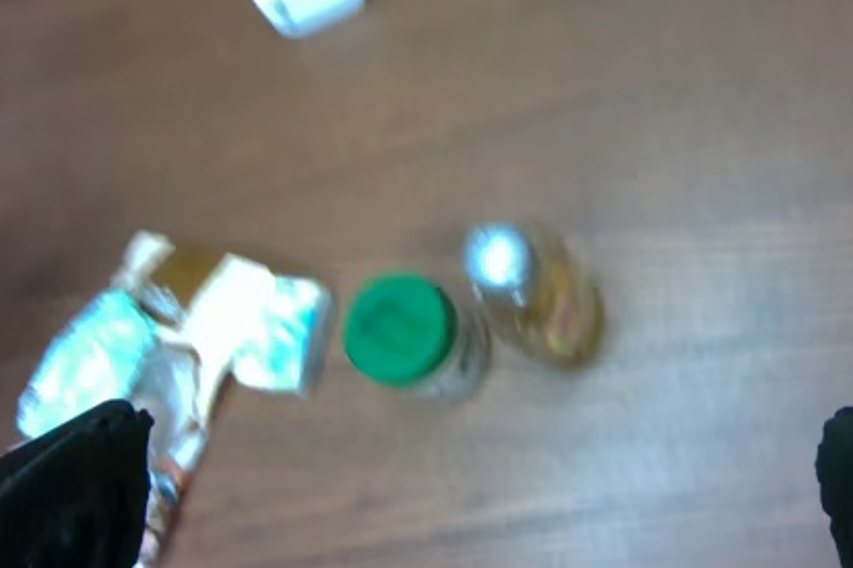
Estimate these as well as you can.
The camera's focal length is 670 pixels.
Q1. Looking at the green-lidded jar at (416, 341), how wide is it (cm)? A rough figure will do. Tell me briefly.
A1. That'd be about 6 centimetres.

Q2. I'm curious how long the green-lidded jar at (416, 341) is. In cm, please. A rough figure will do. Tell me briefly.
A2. I'd say 9 centimetres.

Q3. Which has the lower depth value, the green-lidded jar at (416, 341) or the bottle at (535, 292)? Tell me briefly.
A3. The bottle, by the look of it.

